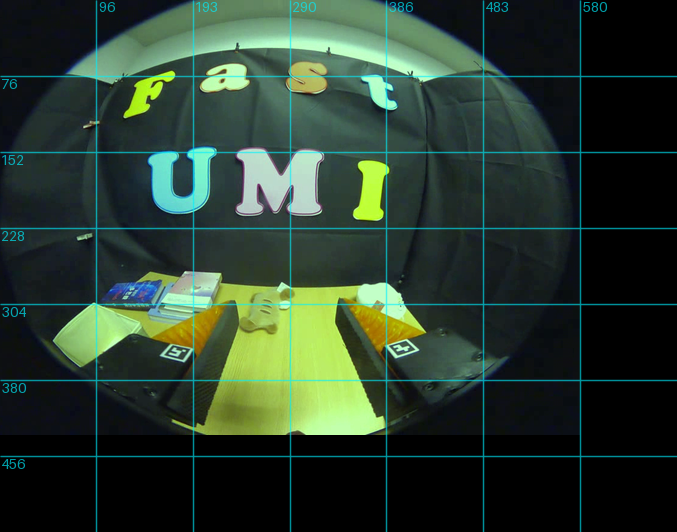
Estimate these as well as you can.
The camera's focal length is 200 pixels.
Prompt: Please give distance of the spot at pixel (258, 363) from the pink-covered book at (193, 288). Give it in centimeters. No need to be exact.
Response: 36

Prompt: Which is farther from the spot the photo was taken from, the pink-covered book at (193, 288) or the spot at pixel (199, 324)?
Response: pink-covered book at (193, 288)

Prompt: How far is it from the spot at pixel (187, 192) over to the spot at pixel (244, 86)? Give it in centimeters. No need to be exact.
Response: 62

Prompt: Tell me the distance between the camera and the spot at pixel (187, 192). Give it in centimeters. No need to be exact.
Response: 78

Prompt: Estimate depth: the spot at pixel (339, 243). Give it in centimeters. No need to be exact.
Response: 86

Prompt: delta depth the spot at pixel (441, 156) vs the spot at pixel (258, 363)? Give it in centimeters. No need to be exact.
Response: 37

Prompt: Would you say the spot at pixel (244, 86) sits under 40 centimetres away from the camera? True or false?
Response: False.

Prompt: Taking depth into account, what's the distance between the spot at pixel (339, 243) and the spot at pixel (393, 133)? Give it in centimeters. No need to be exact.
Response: 67

